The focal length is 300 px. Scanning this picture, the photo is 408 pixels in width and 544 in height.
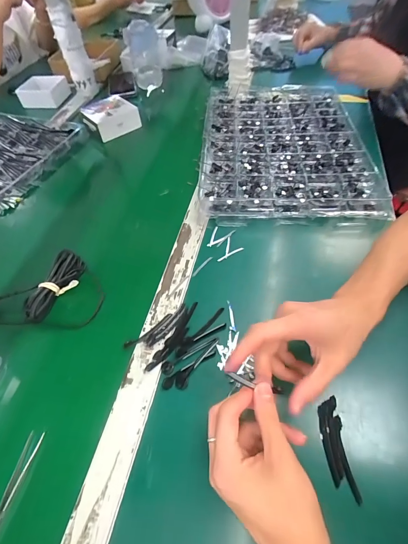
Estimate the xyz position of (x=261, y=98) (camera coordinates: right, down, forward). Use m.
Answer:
(0.138, -0.416, 0.715)

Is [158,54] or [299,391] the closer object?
[299,391]

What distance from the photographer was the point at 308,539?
21.6cm

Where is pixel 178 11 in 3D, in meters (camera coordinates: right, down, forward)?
(-0.115, -1.169, 1.344)

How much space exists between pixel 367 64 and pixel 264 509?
683 millimetres

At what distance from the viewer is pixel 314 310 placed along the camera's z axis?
11.29 inches

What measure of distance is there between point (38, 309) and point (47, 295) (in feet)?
0.072

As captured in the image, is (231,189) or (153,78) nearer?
(231,189)

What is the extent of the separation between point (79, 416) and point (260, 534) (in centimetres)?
46.9

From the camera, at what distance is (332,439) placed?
304 millimetres

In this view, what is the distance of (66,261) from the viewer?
1.450ft

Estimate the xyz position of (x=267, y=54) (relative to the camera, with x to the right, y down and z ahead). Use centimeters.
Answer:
(19.4, -66.5, 91.2)

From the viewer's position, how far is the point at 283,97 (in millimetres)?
701

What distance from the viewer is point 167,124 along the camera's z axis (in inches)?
38.12

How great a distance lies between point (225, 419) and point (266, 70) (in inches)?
37.45

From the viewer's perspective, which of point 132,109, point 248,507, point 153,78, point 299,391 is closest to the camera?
point 248,507

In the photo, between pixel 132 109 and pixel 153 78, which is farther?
pixel 153 78

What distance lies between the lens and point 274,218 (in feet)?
1.595

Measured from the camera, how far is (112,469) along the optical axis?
29.8 cm

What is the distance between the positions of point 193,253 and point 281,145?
306 millimetres

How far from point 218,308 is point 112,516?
0.241 m

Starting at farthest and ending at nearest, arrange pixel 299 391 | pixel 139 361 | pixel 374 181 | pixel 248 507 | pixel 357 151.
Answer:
1. pixel 357 151
2. pixel 374 181
3. pixel 139 361
4. pixel 299 391
5. pixel 248 507

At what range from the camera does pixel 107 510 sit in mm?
279
